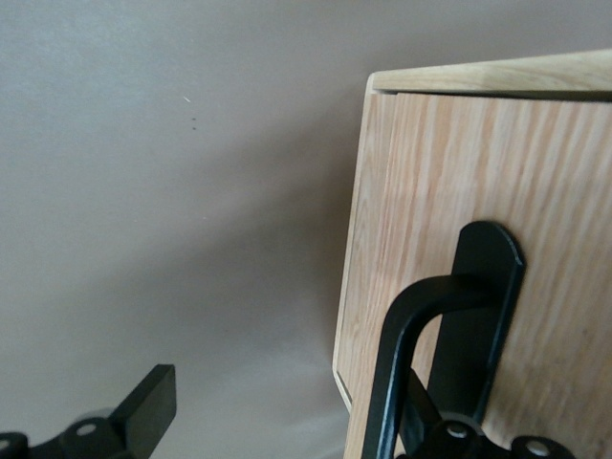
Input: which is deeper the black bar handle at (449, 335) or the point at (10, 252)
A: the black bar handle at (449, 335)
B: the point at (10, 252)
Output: B
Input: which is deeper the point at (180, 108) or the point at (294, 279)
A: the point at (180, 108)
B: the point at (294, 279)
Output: B
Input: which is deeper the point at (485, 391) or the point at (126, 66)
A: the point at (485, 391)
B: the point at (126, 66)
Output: B
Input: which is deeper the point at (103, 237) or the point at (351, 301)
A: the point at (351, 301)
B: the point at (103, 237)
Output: A
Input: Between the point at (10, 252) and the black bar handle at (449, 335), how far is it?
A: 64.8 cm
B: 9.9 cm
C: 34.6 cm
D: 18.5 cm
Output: C
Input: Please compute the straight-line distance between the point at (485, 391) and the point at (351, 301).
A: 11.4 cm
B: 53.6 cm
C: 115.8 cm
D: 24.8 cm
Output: D
